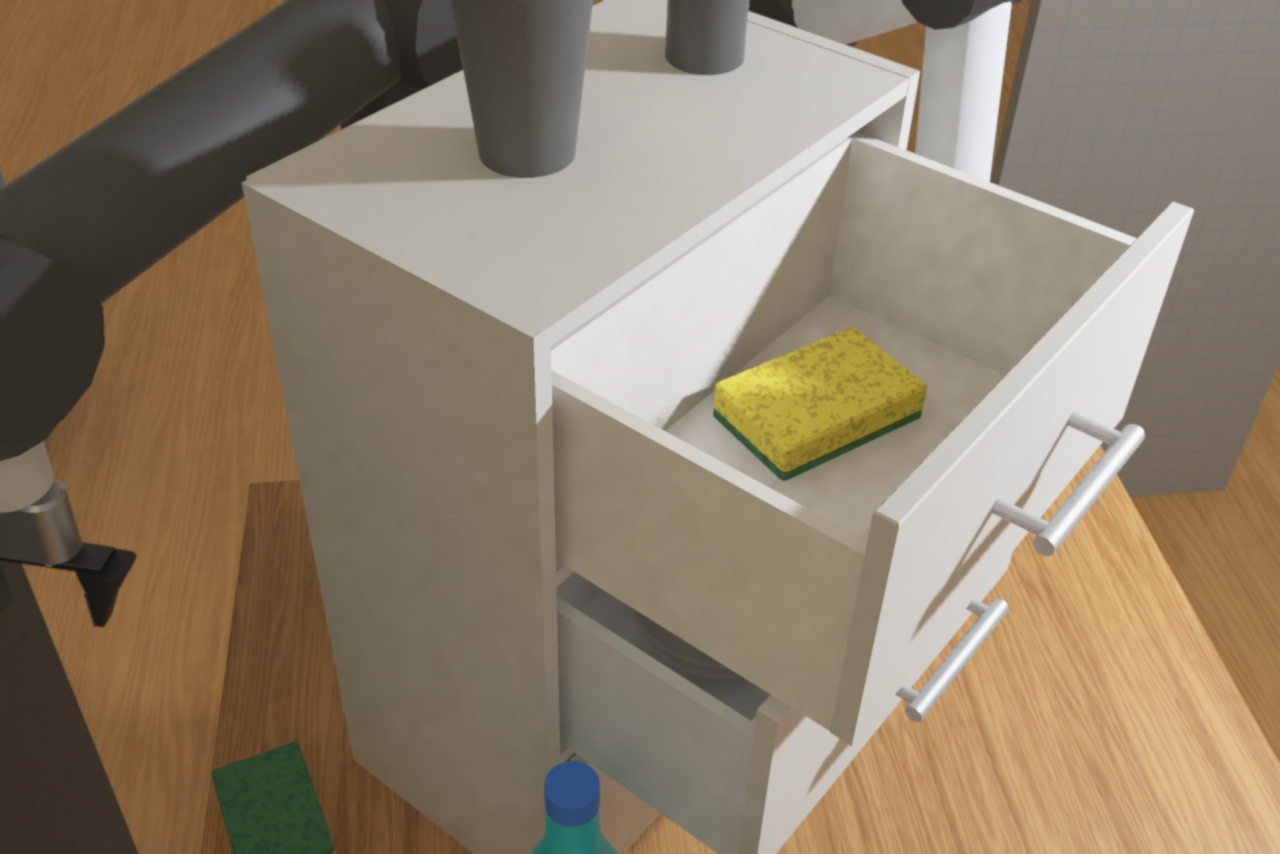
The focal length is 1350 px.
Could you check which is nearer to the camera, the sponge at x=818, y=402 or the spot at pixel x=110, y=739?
the sponge at x=818, y=402
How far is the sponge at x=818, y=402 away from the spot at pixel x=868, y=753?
369 mm
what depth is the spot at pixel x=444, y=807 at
937 mm
